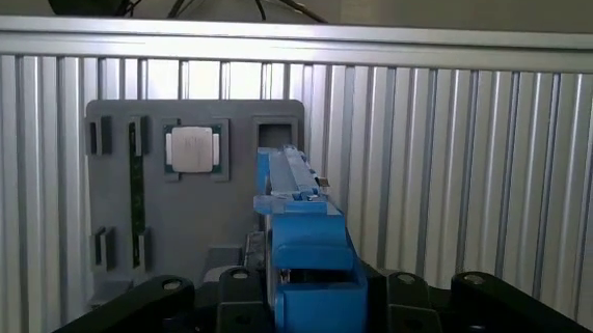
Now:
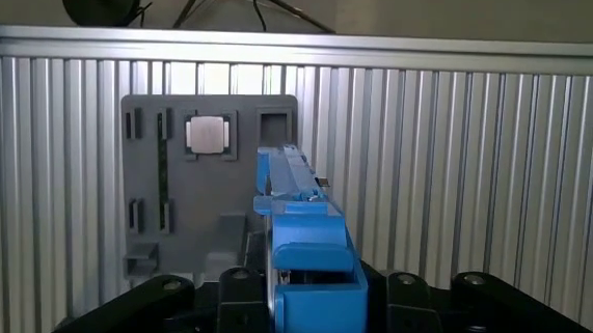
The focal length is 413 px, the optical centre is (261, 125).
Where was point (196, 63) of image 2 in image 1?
[179, 61]
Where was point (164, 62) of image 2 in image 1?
[140, 60]
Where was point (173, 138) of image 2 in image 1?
[151, 153]
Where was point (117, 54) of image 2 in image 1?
[82, 49]
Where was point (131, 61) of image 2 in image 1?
[99, 58]
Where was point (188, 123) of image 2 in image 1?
[168, 135]
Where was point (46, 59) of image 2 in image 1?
out of view
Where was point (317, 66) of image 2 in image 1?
[328, 65]
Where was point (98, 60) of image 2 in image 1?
[58, 57]
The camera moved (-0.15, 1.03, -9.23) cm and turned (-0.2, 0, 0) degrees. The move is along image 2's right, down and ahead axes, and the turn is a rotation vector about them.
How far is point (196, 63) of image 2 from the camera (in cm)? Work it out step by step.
In image 1: (179, 61)
Lens distortion: small
Corrected for the turn = (179, 61) rotated by (0.2, 0, 0) degrees = (179, 60)
Disparity in x = 179 - 196 = -17 px
Pixels from centre = 179 - 261 = -82 px
Depth = (focal length * move right - pixels from centre * move ahead) / disparity = (413 * (-0.15) - (-82) * (-9.23)) / (-17) = (-61.95 - 756.86) / (-17) = -818.81 / (-17) = 48.2 cm
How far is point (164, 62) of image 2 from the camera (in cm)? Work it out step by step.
In image 1: (140, 60)
Lens distortion: small
Corrected for the turn = (140, 60) rotated by (0.2, 0, 0) degrees = (140, 59)
Disparity in x = 140 - 164 = -24 px
Pixels from centre = 140 - 261 = -121 px
Depth = (focal length * move right - pixels from centre * move ahead) / disparity = (413 * (-0.15) - (-121) * (-9.23)) / (-24) = (-61.95 - 1116.83) / (-24) = -1178.78 / (-24) = 49.1 cm
